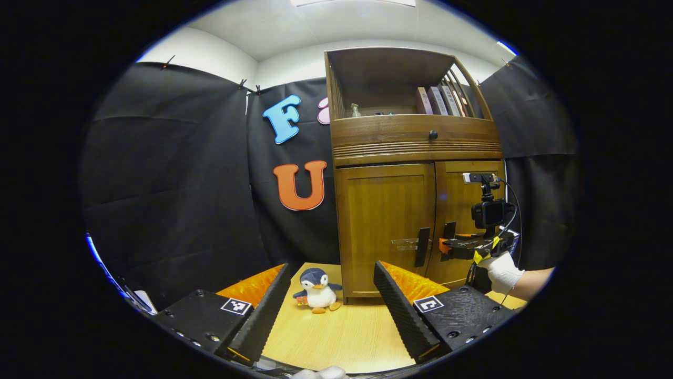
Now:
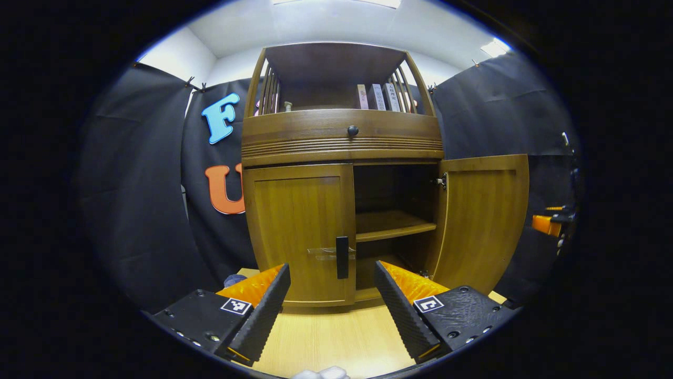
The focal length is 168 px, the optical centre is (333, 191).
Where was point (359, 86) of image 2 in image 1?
[420, 89]
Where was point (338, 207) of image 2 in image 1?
[422, 202]
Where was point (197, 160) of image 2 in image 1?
[264, 160]
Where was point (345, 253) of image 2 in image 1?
[425, 243]
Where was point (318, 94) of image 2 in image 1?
[379, 95]
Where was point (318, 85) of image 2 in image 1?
[378, 87]
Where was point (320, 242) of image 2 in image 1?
[404, 233]
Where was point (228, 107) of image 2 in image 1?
[290, 108]
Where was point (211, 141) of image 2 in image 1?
[277, 141]
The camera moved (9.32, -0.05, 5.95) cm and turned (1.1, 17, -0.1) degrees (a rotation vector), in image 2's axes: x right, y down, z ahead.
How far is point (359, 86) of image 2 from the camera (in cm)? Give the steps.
In image 1: (420, 89)
Lens distortion: too large to triangulate
Depth by eye ≈ 56.5 cm
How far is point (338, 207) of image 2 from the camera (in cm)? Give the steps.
In image 1: (422, 202)
Lens distortion: too large to triangulate
Depth by eye ≈ 38.2 cm
